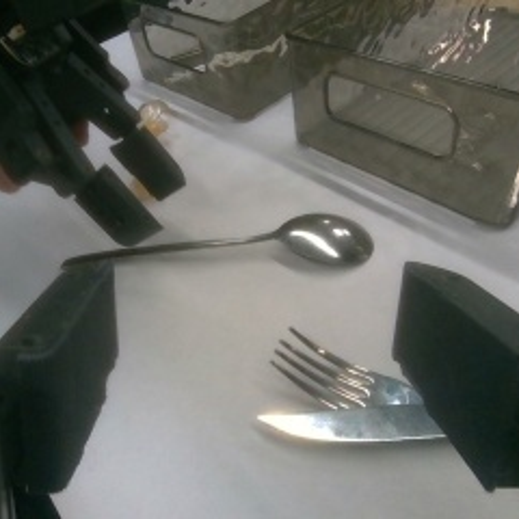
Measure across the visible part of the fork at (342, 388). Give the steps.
Physical span ≈ 2.1 cm
Endpoints: (333, 407), (354, 366)
Span in pixels = √((354 - 333)² + (407 - 366)²) = 46 px
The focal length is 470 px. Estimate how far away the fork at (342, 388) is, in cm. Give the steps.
Depth = focal length × physical span / span in pixels = 470 × 2.1 / 46 = 21.5 cm
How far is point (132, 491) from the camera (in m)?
0.188
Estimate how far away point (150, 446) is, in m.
0.200
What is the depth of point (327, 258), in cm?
25.2
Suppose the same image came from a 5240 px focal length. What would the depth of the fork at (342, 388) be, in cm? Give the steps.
Depth = focal length × physical span / span in pixels = 5240 × 2.1 / 46 = 239.2 cm
